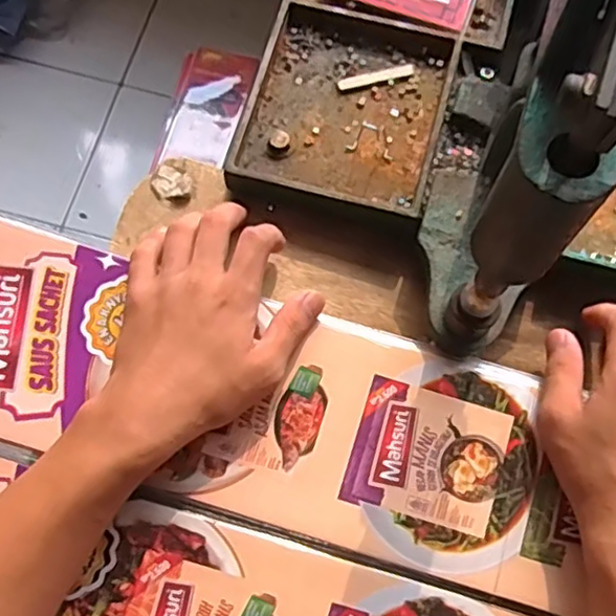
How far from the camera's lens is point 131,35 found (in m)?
1.563

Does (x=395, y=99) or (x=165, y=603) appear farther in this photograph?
(x=395, y=99)

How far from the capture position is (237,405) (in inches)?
14.89

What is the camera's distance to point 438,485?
39.0cm

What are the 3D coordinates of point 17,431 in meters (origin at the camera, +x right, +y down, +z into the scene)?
(-0.174, 0.077, 0.400)

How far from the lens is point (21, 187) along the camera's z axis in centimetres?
140.9

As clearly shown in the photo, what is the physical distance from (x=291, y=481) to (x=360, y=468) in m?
0.042

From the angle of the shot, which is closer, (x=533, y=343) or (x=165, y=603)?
(x=165, y=603)

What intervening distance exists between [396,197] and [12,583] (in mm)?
325

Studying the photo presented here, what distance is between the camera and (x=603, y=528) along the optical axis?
34.3 cm

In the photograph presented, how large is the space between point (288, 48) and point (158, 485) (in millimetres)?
321

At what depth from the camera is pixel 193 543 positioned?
1.250ft

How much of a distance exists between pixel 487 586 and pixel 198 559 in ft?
0.559

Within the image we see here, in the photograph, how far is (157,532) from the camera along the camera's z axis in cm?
38.3

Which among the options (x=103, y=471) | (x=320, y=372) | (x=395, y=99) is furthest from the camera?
(x=395, y=99)

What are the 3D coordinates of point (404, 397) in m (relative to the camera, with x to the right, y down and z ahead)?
(0.061, 0.058, 0.407)

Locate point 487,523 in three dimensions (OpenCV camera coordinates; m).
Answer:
(0.108, 0.131, 0.382)

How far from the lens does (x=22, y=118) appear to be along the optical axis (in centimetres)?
144.5

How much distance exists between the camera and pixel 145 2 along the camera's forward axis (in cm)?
153.2

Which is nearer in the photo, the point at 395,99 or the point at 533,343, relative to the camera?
the point at 533,343

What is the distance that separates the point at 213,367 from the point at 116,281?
102mm

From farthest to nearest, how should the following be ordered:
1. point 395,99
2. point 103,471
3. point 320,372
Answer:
point 395,99
point 320,372
point 103,471

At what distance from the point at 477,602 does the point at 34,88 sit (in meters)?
1.409
